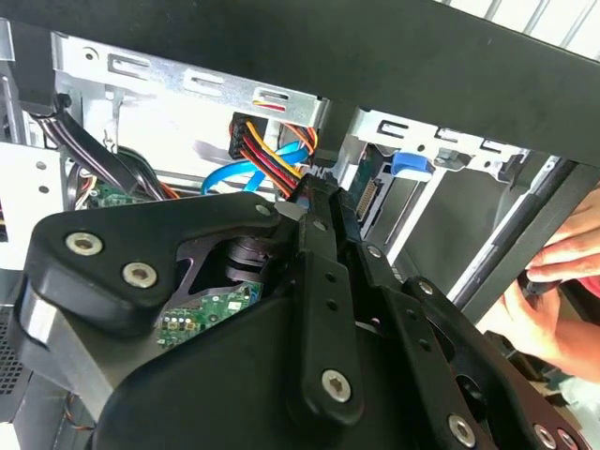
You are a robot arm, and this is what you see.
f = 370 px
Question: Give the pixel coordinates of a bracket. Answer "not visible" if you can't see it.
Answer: [410, 163]

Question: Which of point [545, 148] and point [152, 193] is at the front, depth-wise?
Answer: Point [545, 148].

